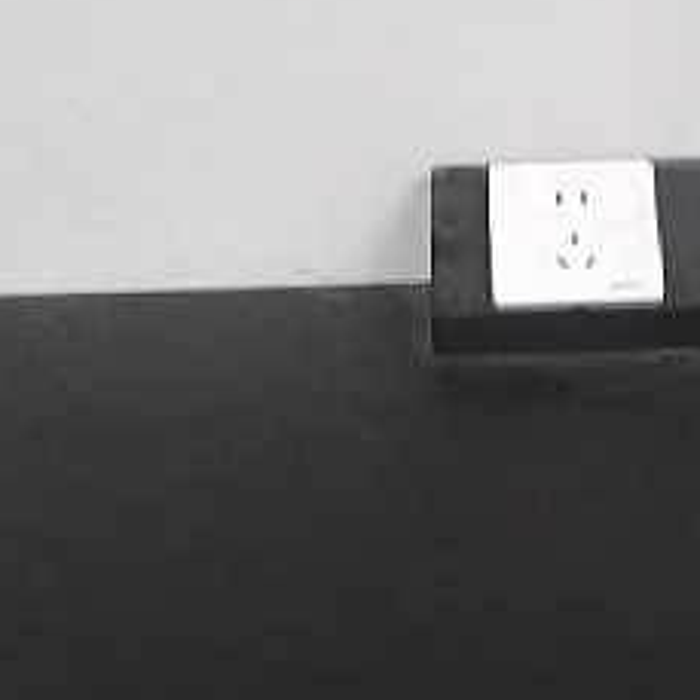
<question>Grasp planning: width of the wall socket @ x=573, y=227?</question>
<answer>8.4 cm</answer>
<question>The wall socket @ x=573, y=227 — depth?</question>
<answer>75.7 cm</answer>
